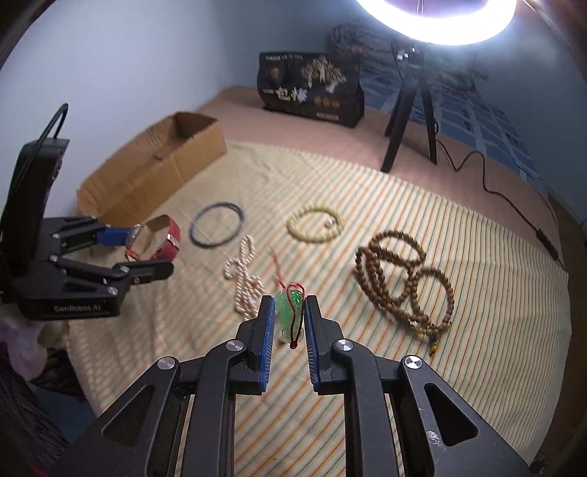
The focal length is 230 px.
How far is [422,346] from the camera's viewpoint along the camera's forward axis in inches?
6.39

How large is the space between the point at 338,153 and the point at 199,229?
23.8cm

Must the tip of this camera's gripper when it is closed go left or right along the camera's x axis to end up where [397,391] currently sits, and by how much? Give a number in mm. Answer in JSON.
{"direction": "right", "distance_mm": 35}

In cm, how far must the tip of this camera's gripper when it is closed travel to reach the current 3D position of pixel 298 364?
7.6

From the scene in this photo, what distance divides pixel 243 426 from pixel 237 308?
0.11 metres

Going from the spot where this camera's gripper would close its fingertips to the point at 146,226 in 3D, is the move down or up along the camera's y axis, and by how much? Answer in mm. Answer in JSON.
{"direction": "up", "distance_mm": 54}

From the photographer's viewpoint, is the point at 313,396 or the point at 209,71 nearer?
the point at 313,396

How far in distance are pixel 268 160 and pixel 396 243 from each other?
224 mm

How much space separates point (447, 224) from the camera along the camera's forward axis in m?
0.24

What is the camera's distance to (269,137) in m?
0.38

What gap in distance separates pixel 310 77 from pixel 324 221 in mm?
316

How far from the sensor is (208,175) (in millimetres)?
326

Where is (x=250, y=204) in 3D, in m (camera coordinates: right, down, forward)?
(-0.048, -0.050, 0.279)

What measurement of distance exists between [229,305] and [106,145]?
0.51 meters

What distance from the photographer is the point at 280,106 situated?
1.428 ft

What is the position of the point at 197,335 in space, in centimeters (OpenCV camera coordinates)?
(-8.6, 8.7, 18.9)

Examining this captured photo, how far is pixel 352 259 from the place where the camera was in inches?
8.73

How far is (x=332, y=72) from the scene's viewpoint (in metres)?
0.33

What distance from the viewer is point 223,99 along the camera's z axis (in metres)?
0.54

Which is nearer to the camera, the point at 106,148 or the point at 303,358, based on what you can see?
the point at 303,358

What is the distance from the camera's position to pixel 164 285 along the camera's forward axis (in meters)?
0.22

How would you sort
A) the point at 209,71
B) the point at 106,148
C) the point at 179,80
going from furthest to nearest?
the point at 209,71 → the point at 179,80 → the point at 106,148

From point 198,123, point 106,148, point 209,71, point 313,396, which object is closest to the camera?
point 313,396

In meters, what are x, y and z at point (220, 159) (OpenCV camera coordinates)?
(-0.114, -0.143, 0.349)

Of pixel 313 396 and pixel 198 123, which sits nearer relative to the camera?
pixel 313 396

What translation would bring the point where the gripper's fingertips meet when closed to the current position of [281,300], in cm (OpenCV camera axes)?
(-0.5, -0.4, -0.3)

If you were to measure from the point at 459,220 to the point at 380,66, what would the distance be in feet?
3.07
